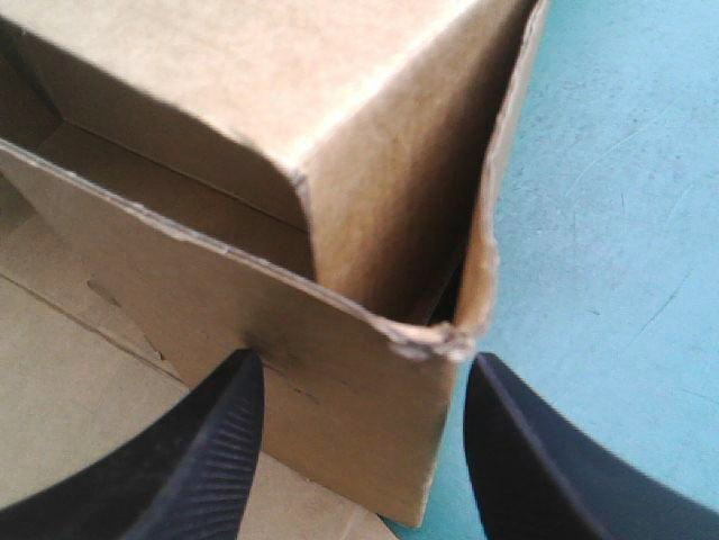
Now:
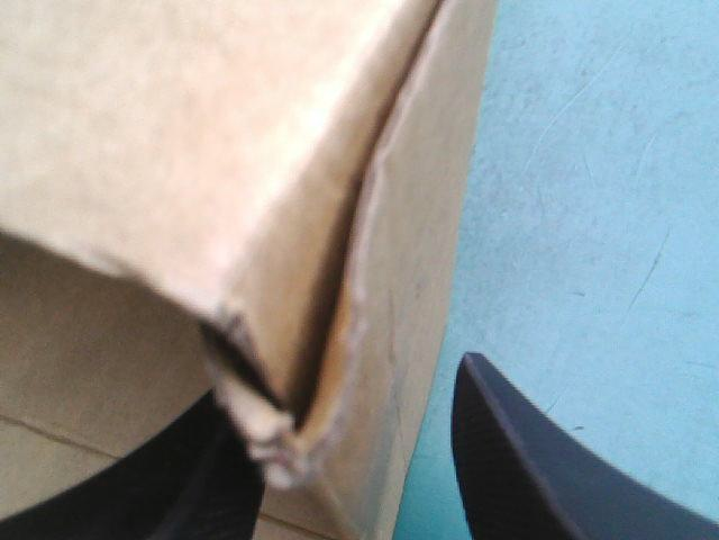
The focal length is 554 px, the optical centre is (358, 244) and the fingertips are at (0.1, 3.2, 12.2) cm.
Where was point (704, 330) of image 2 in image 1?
[705, 364]
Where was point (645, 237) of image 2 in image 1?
[666, 274]
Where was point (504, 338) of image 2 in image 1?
[519, 339]
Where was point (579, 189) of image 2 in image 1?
[612, 221]
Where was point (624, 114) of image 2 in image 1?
[666, 162]
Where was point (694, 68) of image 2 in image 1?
out of view
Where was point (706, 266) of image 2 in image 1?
[717, 308]
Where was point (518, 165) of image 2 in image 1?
[559, 192]
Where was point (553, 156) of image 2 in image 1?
[593, 189]
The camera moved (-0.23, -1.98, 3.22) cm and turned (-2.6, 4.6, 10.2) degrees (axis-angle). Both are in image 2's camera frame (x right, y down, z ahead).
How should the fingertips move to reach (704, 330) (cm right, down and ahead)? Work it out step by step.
Match in image 1: (705, 364)
Lens distortion: small
Without the rotation = (705, 364) rotated by (2.6, -4.6, -10.2) degrees = (657, 277)
Shift in y = 277 − 330 = -53 px
Pixels from centre = 277 − 244 = 33 px
Depth = (focal length × move down − pixels from centre × move ahead) ÷ shift = (554 × (-1.98) − 33 × 3.22) ÷ (-53) = (-1096.92 − 106.26) ÷ (-53) = -1203.18 ÷ (-53) = 22.7 cm
Right of the camera = (x − centre x) × depth ÷ focal length = (704 − 358) × 22.7 ÷ 554 = 14.2 cm
Down from the camera = (y − centre y) × depth ÷ focal length = (330 − 244) × 22.7 ÷ 554 = 3.5 cm
Offset = (right, down, depth) − fingertips = (14.2, 3.5, 22.7) − (0.1, 3.2, 12.2) = (14.1, 0.3, 10.5) cm
Between the fingers? no
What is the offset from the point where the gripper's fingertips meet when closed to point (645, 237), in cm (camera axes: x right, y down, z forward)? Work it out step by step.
Match in image 1: (666, 274)
Lens distortion: small
Without the rotation = (666, 274) rotated by (2.6, -4.6, -10.2) degrees = (609, 199)
Shift in y = 199 − 237 = -38 px
Pixels from centre = 199 − 244 = -45 px
Depth = (focal length × move down − pixels from centre × move ahead) ÷ shift = (554 × (-1.98) − (-45) × 3.22) ÷ (-38) = (-1096.92 − (-144.9)) ÷ (-38) = -952.02 ÷ (-38) = 25.1 cm
Right of the camera = (x − centre x) × depth ÷ focal length = (645 − 358) × 25.1 ÷ 554 = 13.0 cm
Down from the camera = (y − centre y) × depth ÷ focal length = (237 − 244) × 25.1 ÷ 554 = -0.3 cm
Offset = (right, down, depth) − fingertips = (13.0, -0.3, 25.1) − (0.1, 3.2, 12.2) = (12.9, -3.5, 12.9) cm
Between the fingers? no
